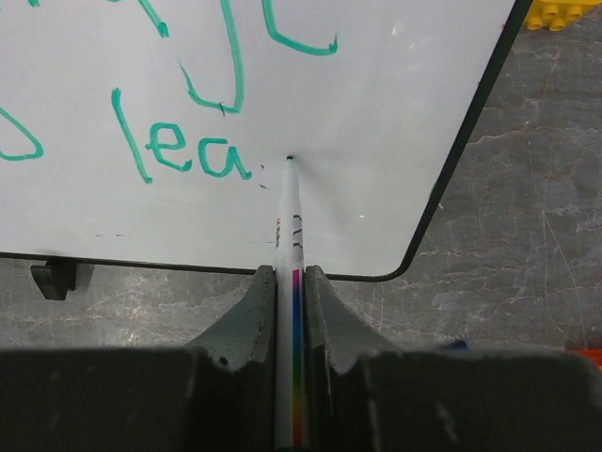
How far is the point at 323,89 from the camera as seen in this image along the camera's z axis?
0.16 meters

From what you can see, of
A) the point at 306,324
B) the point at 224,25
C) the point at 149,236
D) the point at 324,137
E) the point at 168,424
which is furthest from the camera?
the point at 149,236

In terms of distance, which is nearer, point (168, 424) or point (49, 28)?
point (168, 424)

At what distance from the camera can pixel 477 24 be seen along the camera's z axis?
14.0 centimetres

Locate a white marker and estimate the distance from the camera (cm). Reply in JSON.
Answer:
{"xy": [289, 235], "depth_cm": 14.9}

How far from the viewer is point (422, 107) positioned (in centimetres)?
16.4

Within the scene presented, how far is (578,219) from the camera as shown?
29.6 centimetres

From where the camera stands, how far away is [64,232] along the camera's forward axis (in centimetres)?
24.1

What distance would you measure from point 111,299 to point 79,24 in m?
0.20

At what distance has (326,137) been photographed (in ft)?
0.58

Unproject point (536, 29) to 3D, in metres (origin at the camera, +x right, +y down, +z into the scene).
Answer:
(0.169, -0.141, 0.292)

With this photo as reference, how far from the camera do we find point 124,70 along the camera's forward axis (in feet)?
0.52

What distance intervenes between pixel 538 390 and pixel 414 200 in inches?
6.92

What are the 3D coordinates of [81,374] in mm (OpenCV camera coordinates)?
(-18, 12, 33)

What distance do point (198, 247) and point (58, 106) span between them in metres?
0.10

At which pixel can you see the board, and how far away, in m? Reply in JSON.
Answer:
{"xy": [352, 122], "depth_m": 0.172}

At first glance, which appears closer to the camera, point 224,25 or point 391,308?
point 224,25

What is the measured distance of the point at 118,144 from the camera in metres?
0.19

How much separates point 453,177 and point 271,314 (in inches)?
9.13
